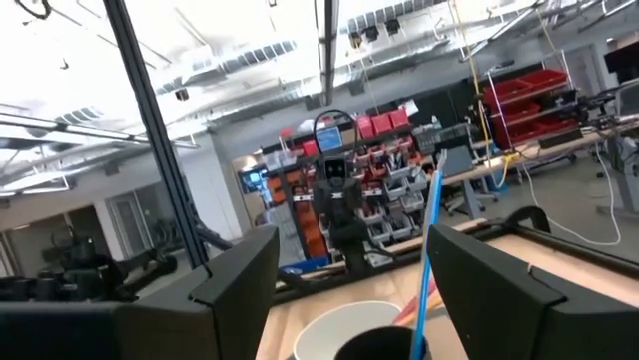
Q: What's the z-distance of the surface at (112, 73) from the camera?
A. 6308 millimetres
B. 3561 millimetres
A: B.
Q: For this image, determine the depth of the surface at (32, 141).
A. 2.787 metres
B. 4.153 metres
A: B.
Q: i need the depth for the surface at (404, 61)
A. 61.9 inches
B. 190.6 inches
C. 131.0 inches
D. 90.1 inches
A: B.
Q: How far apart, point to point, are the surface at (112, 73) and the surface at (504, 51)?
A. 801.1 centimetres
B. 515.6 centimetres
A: B.
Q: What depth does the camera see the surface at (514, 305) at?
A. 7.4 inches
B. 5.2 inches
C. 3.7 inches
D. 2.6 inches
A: D.
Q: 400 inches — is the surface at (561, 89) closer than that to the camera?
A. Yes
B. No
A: A.
